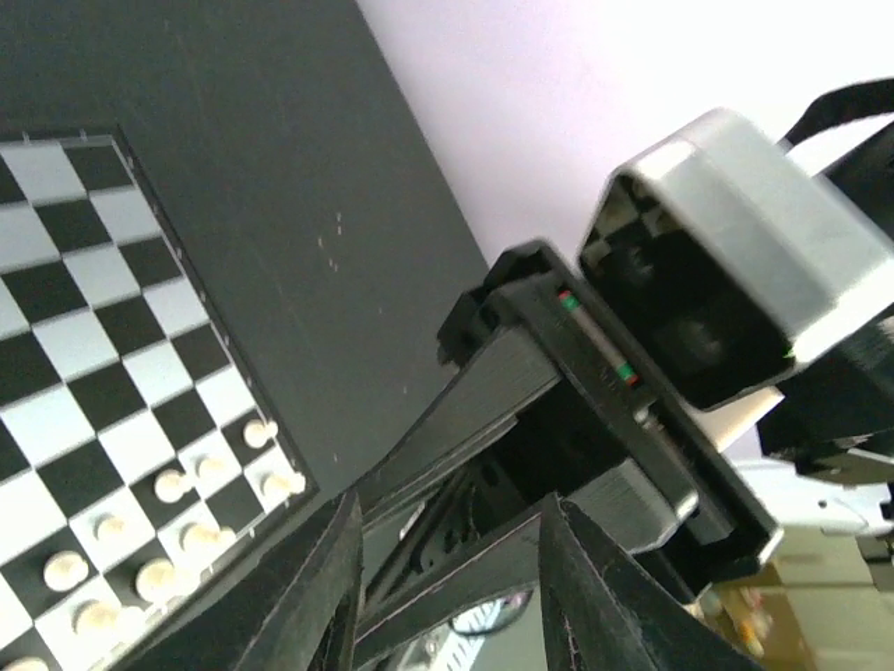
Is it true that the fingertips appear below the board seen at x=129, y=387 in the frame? Yes.
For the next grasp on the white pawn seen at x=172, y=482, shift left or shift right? Left.
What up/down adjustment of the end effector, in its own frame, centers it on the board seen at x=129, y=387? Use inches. Down: 3.4 in.
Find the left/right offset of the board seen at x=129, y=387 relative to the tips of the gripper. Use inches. Left: 7.3 in.
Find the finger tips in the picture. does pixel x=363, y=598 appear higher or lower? Lower.
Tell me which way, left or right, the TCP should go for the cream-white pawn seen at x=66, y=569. Left.
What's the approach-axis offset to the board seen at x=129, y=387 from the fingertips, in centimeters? 19.2 cm.
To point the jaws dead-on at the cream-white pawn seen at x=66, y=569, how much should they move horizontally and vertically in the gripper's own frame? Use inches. Left: 7.3 in; down: 5.5 in.
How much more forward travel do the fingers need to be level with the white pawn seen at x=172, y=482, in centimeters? 17.1 cm.
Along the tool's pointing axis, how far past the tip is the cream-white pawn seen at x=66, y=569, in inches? 4.4 in.
